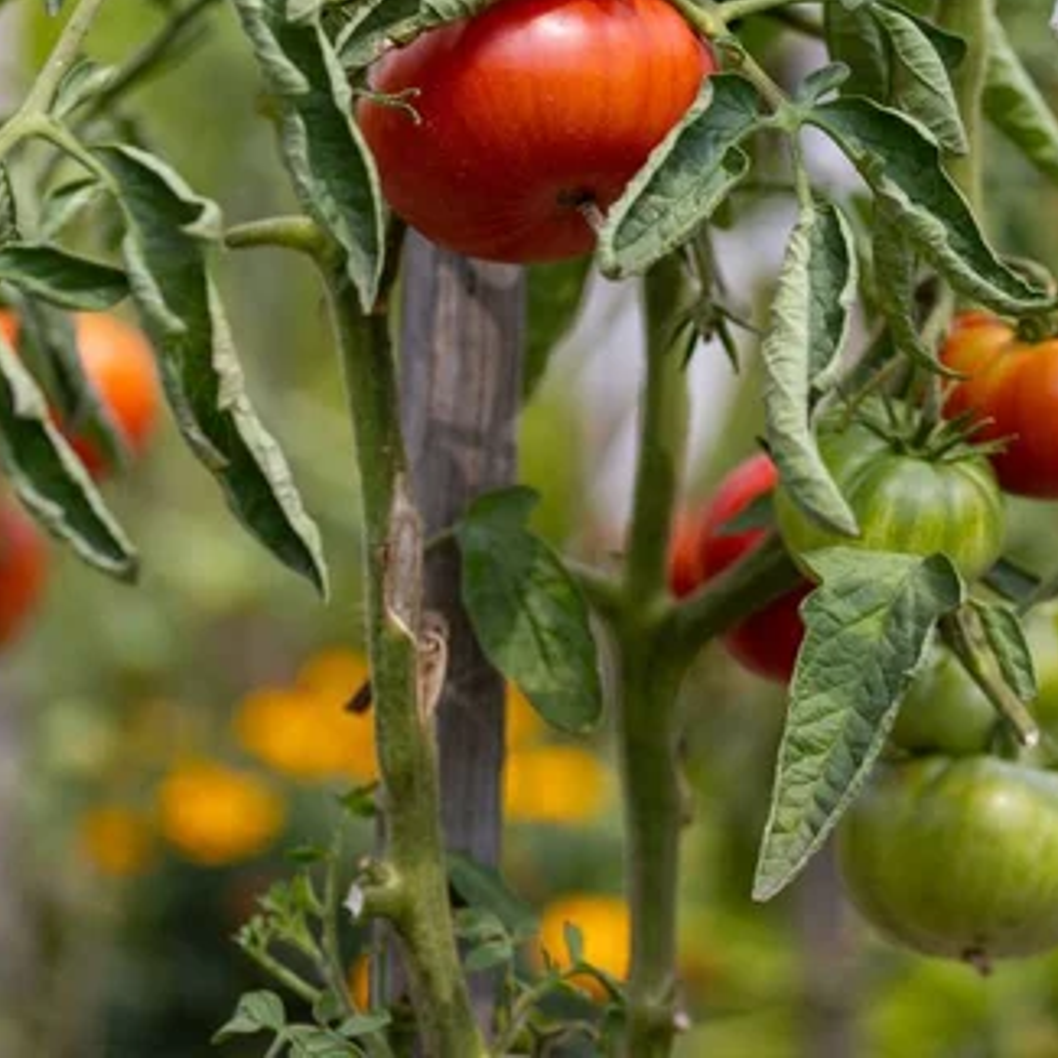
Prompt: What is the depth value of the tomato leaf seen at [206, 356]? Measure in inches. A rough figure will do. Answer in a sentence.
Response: Along the camera's viewing axis, the tomato leaf seen at [206, 356] is 29 inches out.

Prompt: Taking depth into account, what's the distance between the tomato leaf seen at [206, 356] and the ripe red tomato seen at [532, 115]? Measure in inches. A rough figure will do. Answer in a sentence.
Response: distance from the tomato leaf seen at [206, 356] to the ripe red tomato seen at [532, 115] is roughly 4 inches

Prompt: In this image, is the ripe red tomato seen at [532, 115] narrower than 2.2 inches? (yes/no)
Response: no

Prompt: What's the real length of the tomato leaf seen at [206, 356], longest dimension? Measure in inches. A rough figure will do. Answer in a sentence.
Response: Measured along its longest side, the tomato leaf seen at [206, 356] is about 4 inches.

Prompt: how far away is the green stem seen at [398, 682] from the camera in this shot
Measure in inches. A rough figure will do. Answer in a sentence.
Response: Measured from the camera, the green stem seen at [398, 682] is 34 inches away.

